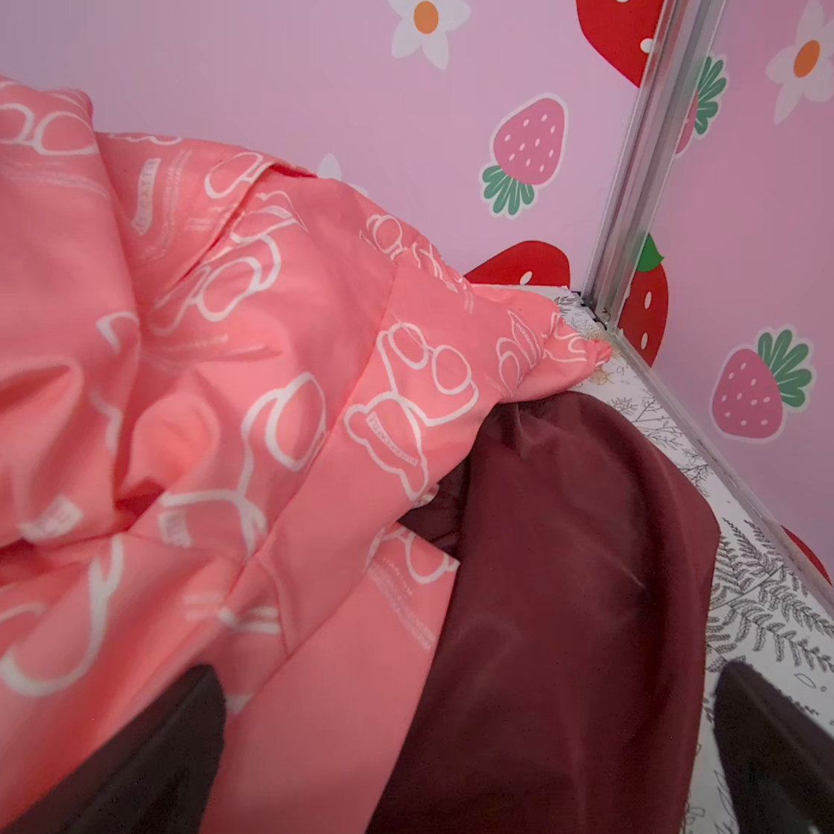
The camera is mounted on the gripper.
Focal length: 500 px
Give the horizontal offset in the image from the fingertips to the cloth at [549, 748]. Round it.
Right by 1in
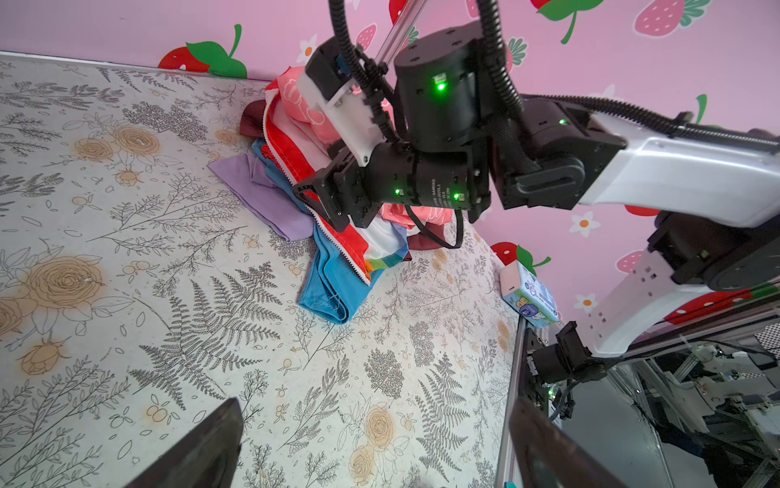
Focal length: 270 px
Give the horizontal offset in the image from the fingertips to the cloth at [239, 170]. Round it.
Left by 7in
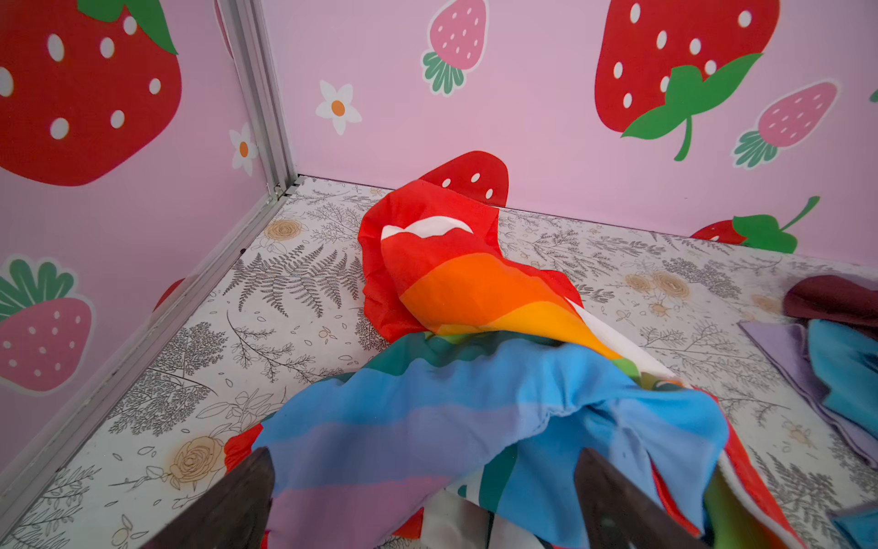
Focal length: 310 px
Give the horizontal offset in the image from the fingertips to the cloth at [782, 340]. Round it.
Right by 14in
